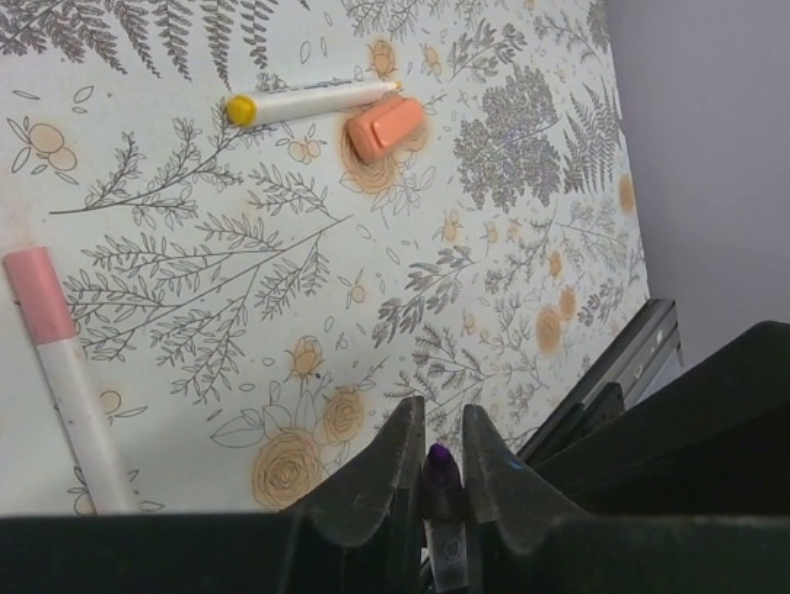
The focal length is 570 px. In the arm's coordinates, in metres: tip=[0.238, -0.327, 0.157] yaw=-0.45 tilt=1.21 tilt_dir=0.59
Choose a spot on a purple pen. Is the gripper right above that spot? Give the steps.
Purple pen: at (439, 469)
Going straight down, the gripper lands at: (178, 401)
Offset right in the picture: about -0.018 m (measured in the arm's xy plane; from this camera angle, the point appears right of the landing spot)
Offset up in the picture: about -0.011 m
Picture right, in the arm's axes = (cos(yaw), sin(yaw)) = (cos(-0.45), sin(-0.45)) = (0.900, -0.435)
Picture up, in the arm's axes = (-sin(yaw), cos(yaw)) = (0.435, 0.900)
Move = offset right * picture right + offset up * picture up = -0.018 * (0.900, -0.435) + (-0.011) * (0.435, 0.900) = (-0.021, -0.002) m
New position = tip + move = (0.238, -0.327) + (-0.021, -0.002) = (0.217, -0.329) m
Distance to move = sqrt((-0.021)^2 + (-0.002)^2) = 0.021 m
Lined up (within 0.02 m)? 0.021 >= 0.02, so no
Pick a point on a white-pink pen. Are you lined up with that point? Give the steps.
White-pink pen: at (64, 372)
Going straight down, the gripper lands at: (178, 401)
Offset right in the picture: about -0.043 m
Offset up in the picture: about 0.010 m
Picture right, in the arm's axes = (cos(yaw), sin(yaw)) = (cos(-0.45), sin(-0.45)) = (0.900, -0.435)
Picture up, in the arm's axes = (-sin(yaw), cos(yaw)) = (0.435, 0.900)
Move = offset right * picture right + offset up * picture up = -0.043 * (0.900, -0.435) + 0.010 * (0.435, 0.900) = (-0.034, 0.028) m
New position = tip + move = (0.238, -0.327) + (-0.034, 0.028) = (0.204, -0.299) m
Distance to move = sqrt((-0.034)^2 + 0.028^2) = 0.044 m
Lined up (within 0.02 m)? 0.044 >= 0.02, so no
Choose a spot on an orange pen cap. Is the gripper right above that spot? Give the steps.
Orange pen cap: at (385, 129)
Going straight down, the gripper lands at: (178, 401)
Offset right in the picture: about 0.091 m
Offset up in the picture: about 0.138 m
Picture right, in the arm's axes = (cos(yaw), sin(yaw)) = (cos(-0.45), sin(-0.45)) = (0.900, -0.435)
Picture up, in the arm's axes = (-sin(yaw), cos(yaw)) = (0.435, 0.900)
Move = offset right * picture right + offset up * picture up = 0.091 * (0.900, -0.435) + 0.138 * (0.435, 0.900) = (0.142, 0.085) m
New position = tip + move = (0.238, -0.327) + (0.142, 0.085) = (0.380, -0.242) m
Distance to move = sqrt(0.142^2 + 0.085^2) = 0.165 m
Lined up (within 0.02 m)? 0.165 >= 0.02, so no
